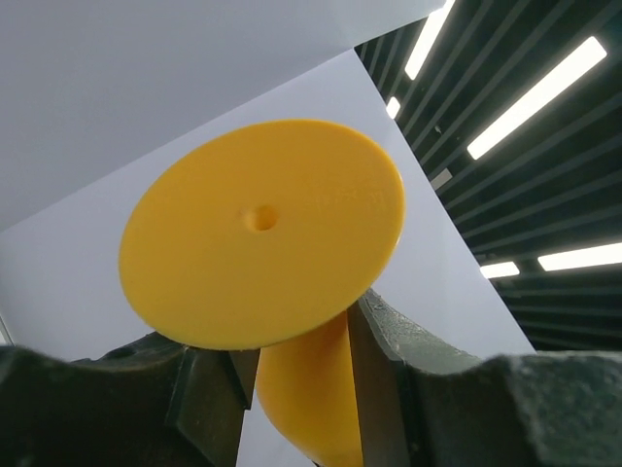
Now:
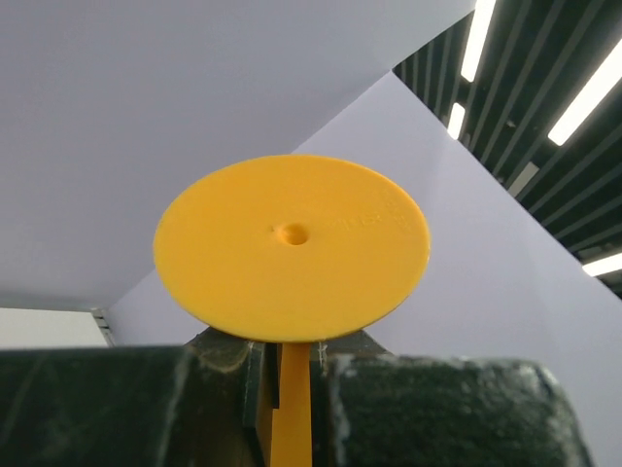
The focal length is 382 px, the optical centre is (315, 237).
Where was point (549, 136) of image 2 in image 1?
[468, 149]
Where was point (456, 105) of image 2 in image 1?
[393, 99]
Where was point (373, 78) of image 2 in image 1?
[335, 51]
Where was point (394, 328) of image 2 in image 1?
hidden
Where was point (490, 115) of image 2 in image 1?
[422, 116]
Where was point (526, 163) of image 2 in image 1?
[442, 169]
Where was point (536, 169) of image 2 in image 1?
[450, 177]
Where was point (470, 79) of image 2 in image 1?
[412, 77]
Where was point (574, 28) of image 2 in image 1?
[509, 56]
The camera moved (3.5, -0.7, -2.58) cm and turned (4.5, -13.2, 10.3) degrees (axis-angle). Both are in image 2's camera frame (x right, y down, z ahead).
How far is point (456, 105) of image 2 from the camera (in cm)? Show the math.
In image 1: (393, 99)
Lens distortion: small
Without the rotation = (393, 99) rotated by (-4.5, 13.2, -10.3) degrees = (462, 104)
Shift in x = 462 - 456 = 6 px, too small to triangulate
Depth ≈ 342.2 cm
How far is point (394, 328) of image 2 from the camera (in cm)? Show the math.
In image 1: hidden, so can't triangulate
Depth ≈ 81.4 cm
